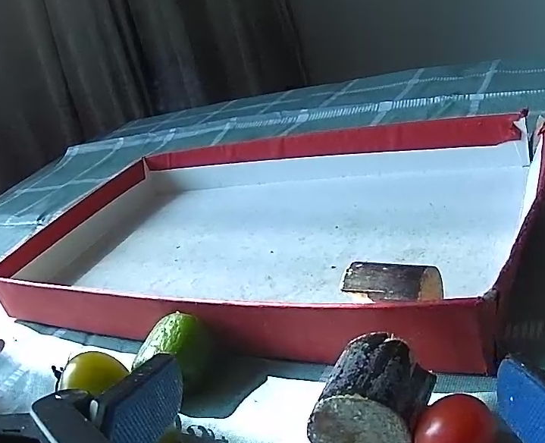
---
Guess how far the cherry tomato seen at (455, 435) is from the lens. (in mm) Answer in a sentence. From the viewpoint of this photo, the cherry tomato seen at (455, 435) is 148 mm away.
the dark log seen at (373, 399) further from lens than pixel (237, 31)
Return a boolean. False
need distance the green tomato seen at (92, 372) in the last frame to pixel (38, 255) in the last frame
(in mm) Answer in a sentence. The distance of the green tomato seen at (92, 372) in the last frame from pixel (38, 255) in the last frame is about 186 mm.
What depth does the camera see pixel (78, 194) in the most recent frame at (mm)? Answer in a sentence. Pixel (78, 194) in the most recent frame appears at a camera distance of 570 mm.
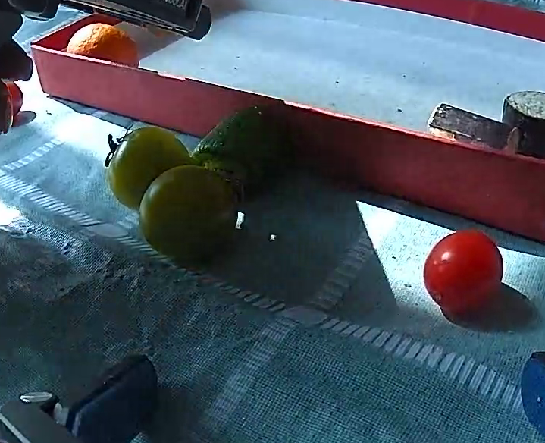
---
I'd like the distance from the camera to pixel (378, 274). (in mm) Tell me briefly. Pixel (378, 274) lies at roughly 194 mm from the camera.
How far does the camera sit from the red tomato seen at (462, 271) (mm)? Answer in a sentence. The distance between the lens and the red tomato seen at (462, 271) is 167 mm.
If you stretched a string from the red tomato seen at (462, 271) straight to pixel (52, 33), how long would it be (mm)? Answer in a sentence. The red tomato seen at (462, 271) and pixel (52, 33) sit about 292 mm from each other.
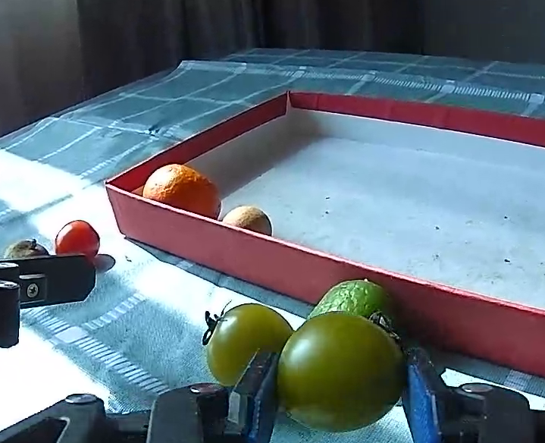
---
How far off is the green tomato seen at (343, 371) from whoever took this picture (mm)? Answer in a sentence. The green tomato seen at (343, 371) sits 120 mm from the camera.
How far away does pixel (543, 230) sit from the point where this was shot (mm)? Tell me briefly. The camera depth at pixel (543, 230) is 277 mm.
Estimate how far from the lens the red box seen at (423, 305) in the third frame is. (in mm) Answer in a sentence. The depth of the red box seen at (423, 305) in the third frame is 205 mm.
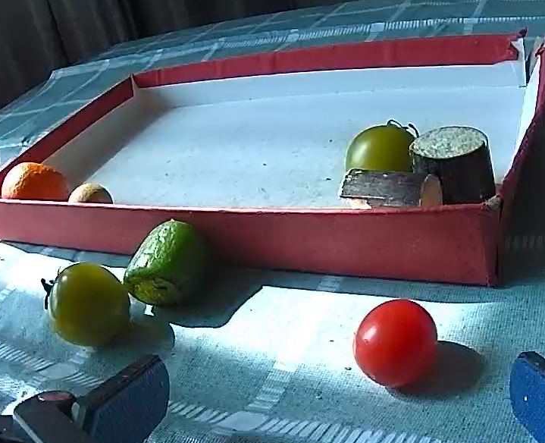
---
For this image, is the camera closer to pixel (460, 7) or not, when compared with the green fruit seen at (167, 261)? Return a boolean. False
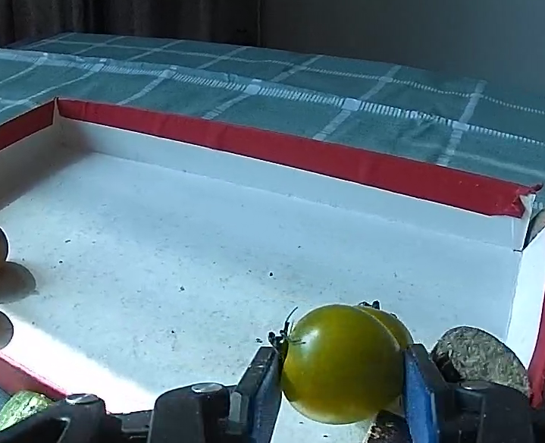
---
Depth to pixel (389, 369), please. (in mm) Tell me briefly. The range from the camera to pixel (389, 369) is 133 mm.
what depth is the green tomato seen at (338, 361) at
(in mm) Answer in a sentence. The green tomato seen at (338, 361) is at a depth of 131 mm.
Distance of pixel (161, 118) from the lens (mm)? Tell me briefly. In camera coordinates, pixel (161, 118) has a depth of 337 mm.
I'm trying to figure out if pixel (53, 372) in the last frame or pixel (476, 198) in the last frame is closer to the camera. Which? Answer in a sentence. Of pixel (53, 372) in the last frame and pixel (476, 198) in the last frame, the shallower in depth is pixel (53, 372) in the last frame.
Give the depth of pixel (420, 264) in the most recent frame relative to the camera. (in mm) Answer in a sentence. Pixel (420, 264) in the most recent frame is at a depth of 258 mm.
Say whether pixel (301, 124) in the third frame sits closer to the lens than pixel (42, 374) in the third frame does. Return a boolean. False
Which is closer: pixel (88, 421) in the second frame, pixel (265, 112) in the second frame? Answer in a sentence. Of pixel (88, 421) in the second frame and pixel (265, 112) in the second frame, the shallower in depth is pixel (88, 421) in the second frame.
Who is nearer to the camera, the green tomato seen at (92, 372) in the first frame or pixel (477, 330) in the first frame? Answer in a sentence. Of pixel (477, 330) in the first frame and the green tomato seen at (92, 372) in the first frame, the one nearer the lens is pixel (477, 330) in the first frame.
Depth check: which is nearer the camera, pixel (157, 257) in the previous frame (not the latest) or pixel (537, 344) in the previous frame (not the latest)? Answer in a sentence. Comparing how far pixel (157, 257) in the previous frame (not the latest) and pixel (537, 344) in the previous frame (not the latest) are from the camera, the nearer is pixel (537, 344) in the previous frame (not the latest).
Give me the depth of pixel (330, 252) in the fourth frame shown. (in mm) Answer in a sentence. Looking through the camera, pixel (330, 252) in the fourth frame shown is about 213 mm away.
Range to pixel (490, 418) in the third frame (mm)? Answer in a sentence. The camera's distance to pixel (490, 418) in the third frame comes out to 80 mm.
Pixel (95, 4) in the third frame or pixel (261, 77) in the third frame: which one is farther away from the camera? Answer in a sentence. Seen from the camera, of pixel (95, 4) in the third frame and pixel (261, 77) in the third frame the further one is pixel (95, 4) in the third frame.
